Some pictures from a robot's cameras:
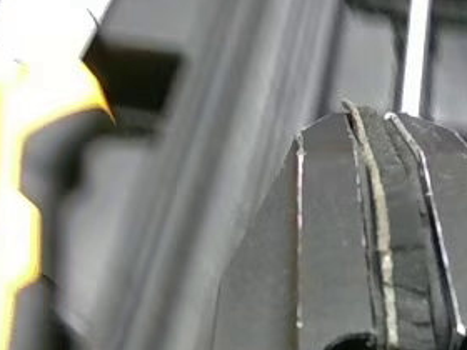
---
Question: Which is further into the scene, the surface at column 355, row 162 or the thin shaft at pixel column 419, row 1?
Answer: thin shaft at pixel column 419, row 1

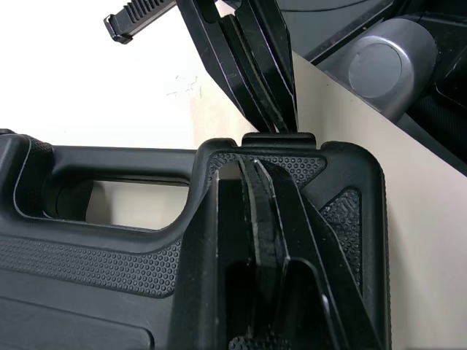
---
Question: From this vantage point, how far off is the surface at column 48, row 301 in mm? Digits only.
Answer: 100

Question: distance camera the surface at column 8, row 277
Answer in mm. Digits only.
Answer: 103

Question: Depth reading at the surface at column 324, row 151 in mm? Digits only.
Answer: 98

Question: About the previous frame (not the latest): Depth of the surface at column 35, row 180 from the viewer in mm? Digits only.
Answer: 111

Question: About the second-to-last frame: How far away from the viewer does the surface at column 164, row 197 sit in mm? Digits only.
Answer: 107

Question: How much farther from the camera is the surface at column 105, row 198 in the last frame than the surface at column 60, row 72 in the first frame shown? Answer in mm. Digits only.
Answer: 44

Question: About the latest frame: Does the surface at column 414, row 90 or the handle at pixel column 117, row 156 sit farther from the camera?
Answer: surface at column 414, row 90

